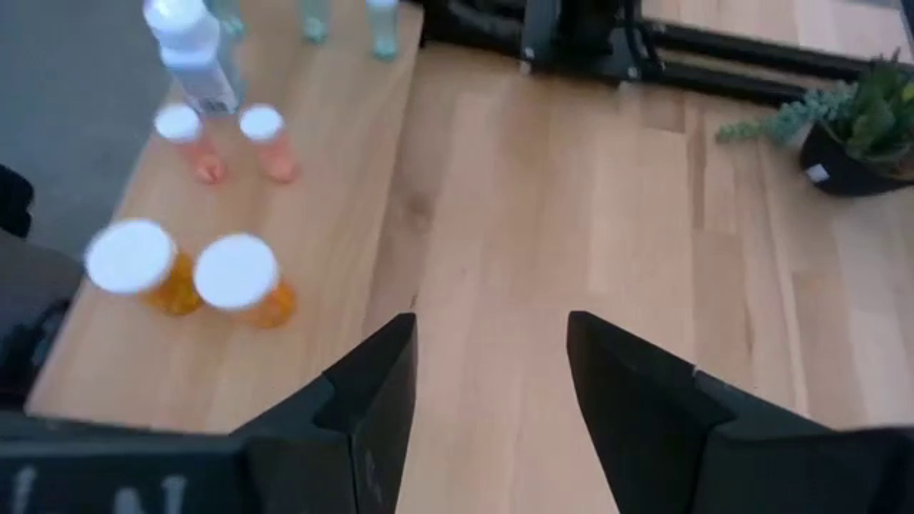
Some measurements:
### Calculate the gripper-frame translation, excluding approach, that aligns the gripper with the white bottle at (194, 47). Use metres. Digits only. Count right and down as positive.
-0.195, -0.077

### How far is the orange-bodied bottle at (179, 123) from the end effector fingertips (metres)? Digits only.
0.296

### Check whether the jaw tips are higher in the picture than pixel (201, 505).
yes

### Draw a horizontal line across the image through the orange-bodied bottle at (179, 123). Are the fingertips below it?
yes

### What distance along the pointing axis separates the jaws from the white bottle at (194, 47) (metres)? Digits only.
0.251

